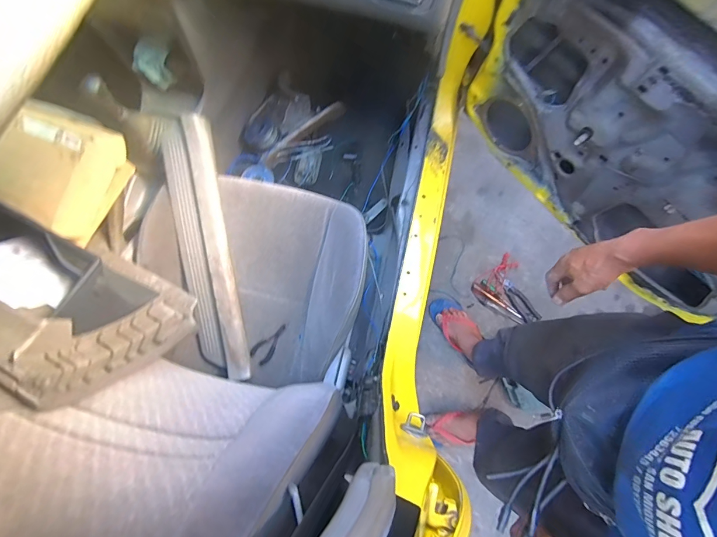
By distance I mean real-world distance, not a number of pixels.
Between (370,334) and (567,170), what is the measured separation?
629 mm

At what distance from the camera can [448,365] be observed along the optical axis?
123.2 centimetres

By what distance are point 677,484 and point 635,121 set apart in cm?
66.1

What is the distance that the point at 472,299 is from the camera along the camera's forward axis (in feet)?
4.162

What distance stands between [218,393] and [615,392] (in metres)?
0.626

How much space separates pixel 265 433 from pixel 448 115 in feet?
3.067

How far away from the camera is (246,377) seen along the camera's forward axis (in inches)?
32.59

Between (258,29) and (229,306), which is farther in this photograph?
(258,29)

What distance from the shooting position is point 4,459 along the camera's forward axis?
16.66 inches

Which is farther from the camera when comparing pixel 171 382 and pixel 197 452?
pixel 171 382

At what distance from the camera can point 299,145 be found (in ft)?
3.662

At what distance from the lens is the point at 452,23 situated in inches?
32.90

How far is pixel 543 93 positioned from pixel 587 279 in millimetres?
480

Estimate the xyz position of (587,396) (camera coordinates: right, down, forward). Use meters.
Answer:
(0.270, 0.150, 0.439)

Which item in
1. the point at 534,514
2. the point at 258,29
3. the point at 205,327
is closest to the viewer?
the point at 534,514

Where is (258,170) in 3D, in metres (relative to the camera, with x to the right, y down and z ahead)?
(-0.296, -0.293, 1.106)

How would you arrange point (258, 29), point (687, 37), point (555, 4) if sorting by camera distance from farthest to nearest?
point (258, 29) > point (555, 4) > point (687, 37)

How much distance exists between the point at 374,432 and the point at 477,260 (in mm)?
876

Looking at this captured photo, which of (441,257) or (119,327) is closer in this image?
(119,327)

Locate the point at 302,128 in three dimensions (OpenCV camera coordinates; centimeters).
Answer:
(-17.3, -43.0, 113.9)

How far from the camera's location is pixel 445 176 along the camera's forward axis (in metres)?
1.069

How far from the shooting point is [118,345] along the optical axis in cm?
64.9

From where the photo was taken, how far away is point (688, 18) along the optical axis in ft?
1.790
